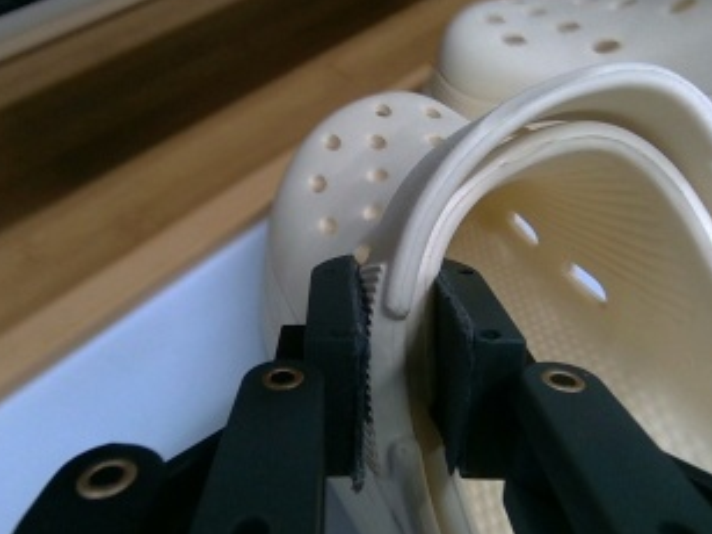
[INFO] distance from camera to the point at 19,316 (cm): 20.5
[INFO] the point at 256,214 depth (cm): 23.7
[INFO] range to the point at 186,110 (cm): 28.0
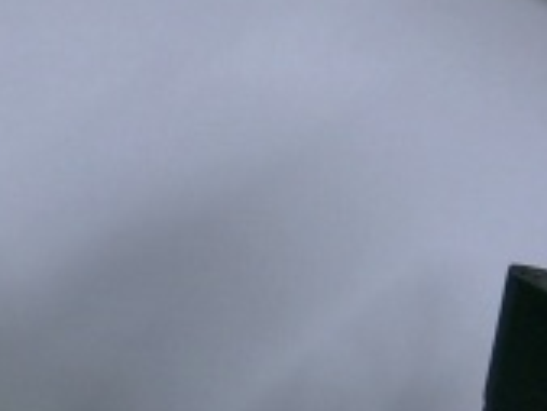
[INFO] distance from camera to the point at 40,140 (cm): 15.7
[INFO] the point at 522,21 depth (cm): 19.7
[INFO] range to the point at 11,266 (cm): 14.1
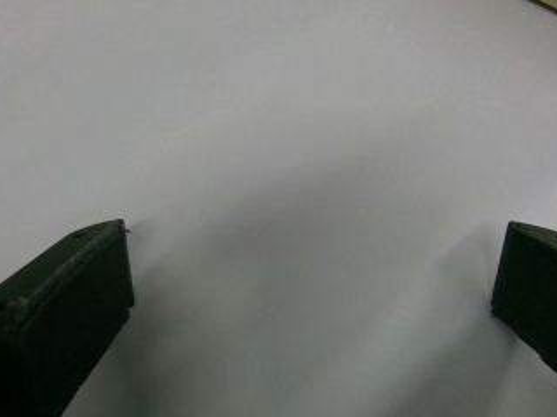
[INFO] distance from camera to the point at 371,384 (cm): 8.6
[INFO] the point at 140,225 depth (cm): 10.4
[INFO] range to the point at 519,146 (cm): 11.7
